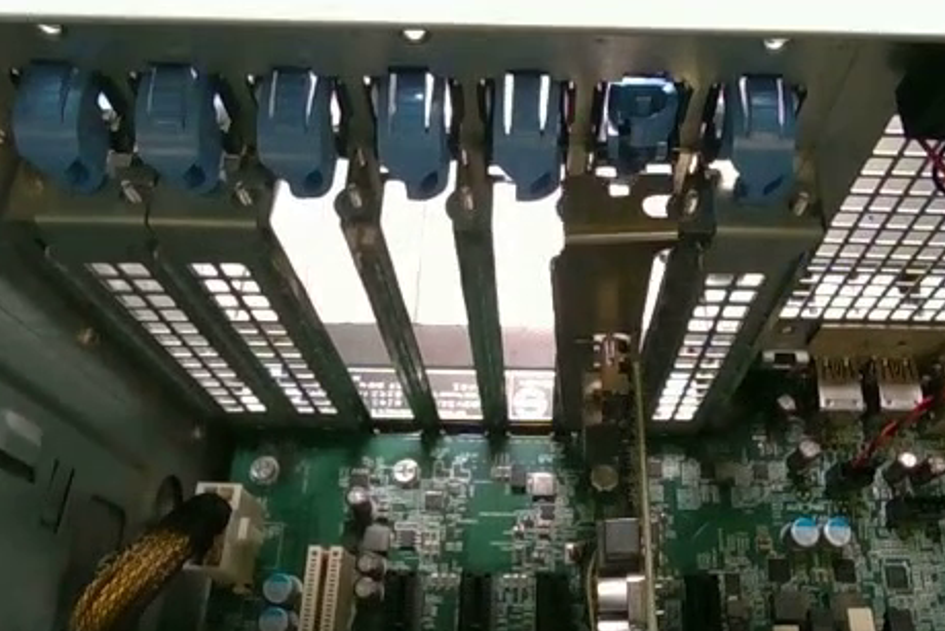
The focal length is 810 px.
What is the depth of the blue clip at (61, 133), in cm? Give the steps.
True size: about 2.0 cm
Opposite edges: (61, 64), (61, 183)
Size in the image = 183 - 64 = 119 px
Distance from the camera = focal length * true size / size in the image = 810 * 2.0 / 119 = 13.6 cm
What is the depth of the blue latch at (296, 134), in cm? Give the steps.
True size: about 2.1 cm
Opposite edges: (296, 70), (296, 196)
Size in the image = 196 - 70 = 126 px
Distance from the camera = focal length * true size / size in the image = 810 * 2.1 / 126 = 13.5 cm
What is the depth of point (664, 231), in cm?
14.9
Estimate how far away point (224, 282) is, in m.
0.16
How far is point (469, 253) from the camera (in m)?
0.16
